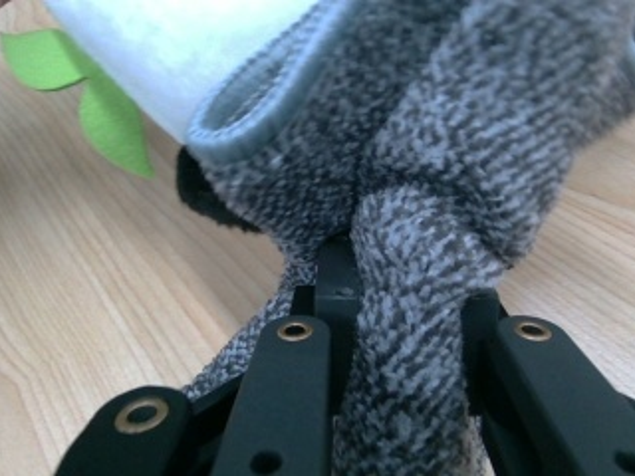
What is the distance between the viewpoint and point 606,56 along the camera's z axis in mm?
63

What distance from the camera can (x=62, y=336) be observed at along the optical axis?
17.8cm

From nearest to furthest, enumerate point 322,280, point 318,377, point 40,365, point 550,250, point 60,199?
point 318,377 < point 322,280 < point 550,250 < point 40,365 < point 60,199

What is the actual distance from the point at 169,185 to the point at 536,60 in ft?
0.569

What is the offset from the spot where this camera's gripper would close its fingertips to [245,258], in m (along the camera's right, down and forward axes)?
(-0.046, 0.000, 0.063)

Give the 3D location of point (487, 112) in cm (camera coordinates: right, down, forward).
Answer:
(2.7, -2.0, 6.7)

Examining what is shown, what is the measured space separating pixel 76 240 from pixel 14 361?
54mm

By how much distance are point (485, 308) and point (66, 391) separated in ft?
0.521

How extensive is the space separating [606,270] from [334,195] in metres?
0.106

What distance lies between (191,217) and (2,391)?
0.314 feet

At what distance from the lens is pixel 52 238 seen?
0.679ft

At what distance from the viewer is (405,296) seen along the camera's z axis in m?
0.072

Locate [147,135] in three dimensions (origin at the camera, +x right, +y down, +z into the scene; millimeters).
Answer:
(-85, -52, 225)

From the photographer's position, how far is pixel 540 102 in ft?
0.215

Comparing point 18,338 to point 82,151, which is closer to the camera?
point 18,338

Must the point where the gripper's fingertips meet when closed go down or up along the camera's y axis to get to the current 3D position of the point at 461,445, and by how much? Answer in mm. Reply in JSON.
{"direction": "down", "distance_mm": 27}

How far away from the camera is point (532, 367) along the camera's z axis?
0.061 metres

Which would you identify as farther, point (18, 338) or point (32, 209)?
point (32, 209)

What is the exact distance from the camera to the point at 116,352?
0.552ft

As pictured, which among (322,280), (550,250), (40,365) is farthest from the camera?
(40,365)

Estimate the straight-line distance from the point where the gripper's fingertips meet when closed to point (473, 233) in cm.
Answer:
4.0

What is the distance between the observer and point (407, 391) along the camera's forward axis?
0.070 meters

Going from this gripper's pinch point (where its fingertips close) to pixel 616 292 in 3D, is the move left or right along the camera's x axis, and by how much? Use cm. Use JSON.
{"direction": "right", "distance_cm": 7.8}

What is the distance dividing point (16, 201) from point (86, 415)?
126 mm

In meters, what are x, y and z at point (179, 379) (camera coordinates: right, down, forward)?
(-0.048, 0.050, 0.156)

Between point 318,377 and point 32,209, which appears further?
point 32,209

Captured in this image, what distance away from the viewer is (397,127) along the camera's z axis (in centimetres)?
7.5
